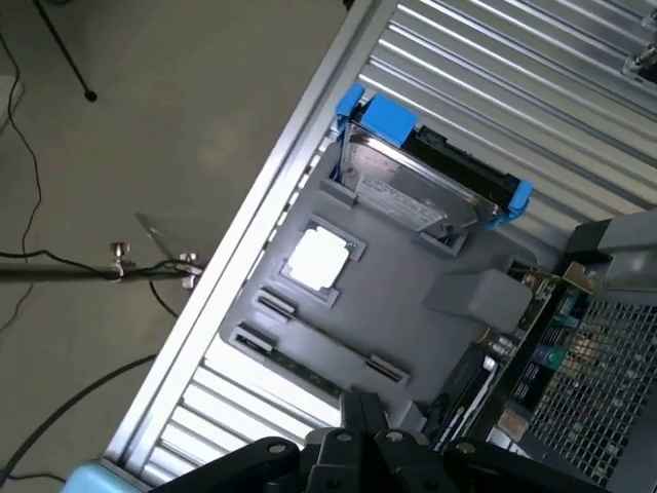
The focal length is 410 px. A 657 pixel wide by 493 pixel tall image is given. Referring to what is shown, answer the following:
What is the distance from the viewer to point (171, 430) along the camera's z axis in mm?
358

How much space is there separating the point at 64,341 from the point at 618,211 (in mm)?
1389

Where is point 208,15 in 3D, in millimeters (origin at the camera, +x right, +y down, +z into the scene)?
(-376, -746, 1268)

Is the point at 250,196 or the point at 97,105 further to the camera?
the point at 97,105

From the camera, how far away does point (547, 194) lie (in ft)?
1.22

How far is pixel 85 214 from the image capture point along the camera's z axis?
4.001 ft

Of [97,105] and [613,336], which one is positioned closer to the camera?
[613,336]

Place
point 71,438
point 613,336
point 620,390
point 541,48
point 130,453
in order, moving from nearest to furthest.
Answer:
1. point 620,390
2. point 613,336
3. point 130,453
4. point 541,48
5. point 71,438

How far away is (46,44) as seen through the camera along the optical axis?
127.3 centimetres

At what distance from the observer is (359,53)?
1.259ft

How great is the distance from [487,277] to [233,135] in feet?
3.74

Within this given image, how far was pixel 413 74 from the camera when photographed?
38.4 cm

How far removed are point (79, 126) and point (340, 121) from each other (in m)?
1.32

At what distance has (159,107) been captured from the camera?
1.25 meters

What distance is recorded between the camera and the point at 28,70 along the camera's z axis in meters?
1.27

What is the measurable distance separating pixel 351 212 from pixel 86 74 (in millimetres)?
1297

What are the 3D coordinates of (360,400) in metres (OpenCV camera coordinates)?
(0.011, 0.052, 0.140)

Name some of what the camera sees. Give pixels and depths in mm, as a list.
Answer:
- grey parts tray (432, 270): 361 mm
- ram (302, 362): 356 mm
- processor (319, 257): 348 mm
- hard drive (411, 196): 264 mm
